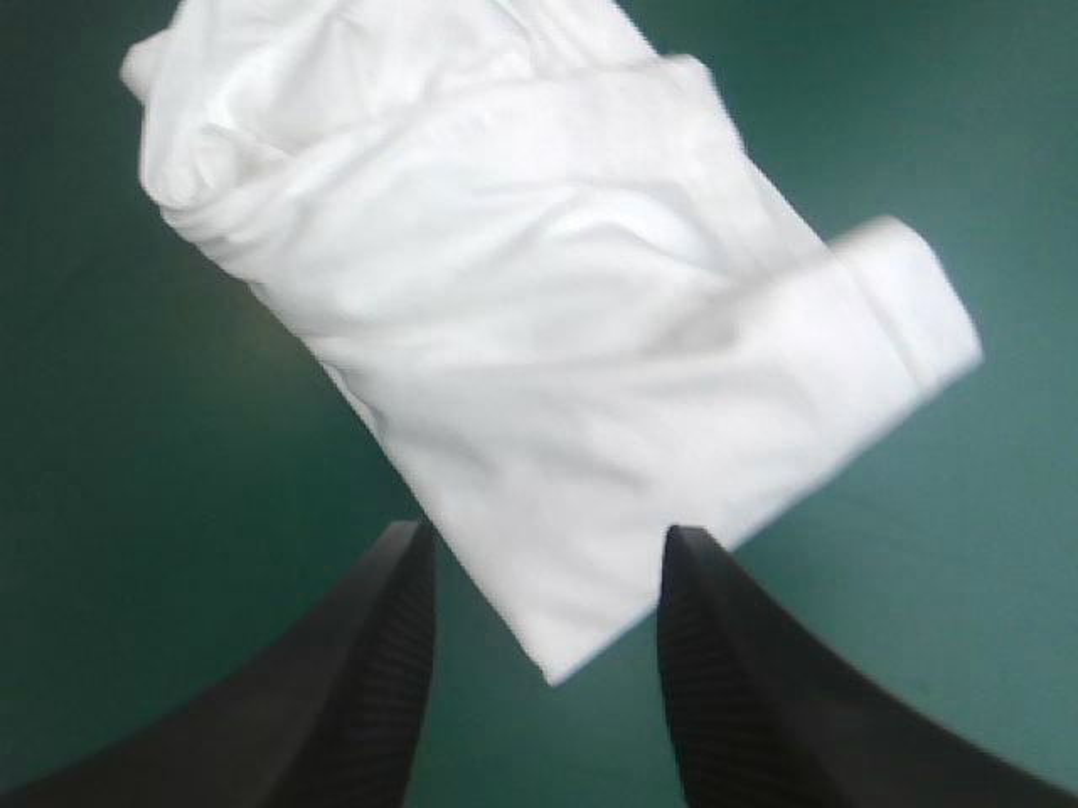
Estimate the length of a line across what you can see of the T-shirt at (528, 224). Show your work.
Physical span ≈ 17.4 cm
Edge pixels: (337, 384), (710, 74)
Span in the image = √((710 − 337)² + (384 − 74)²) = 485 px
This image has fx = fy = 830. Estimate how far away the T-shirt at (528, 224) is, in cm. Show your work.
Depth = focal length × physical span ÷ span in the image = 830 × 17.4 ÷ 485 = 29.8 cm
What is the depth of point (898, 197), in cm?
27.9
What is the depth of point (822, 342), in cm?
26.8
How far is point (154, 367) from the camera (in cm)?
33.3
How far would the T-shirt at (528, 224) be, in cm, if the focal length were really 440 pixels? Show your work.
Depth = focal length × physical span ÷ span in the image = 440 × 17.4 ÷ 485 = 15.8 cm
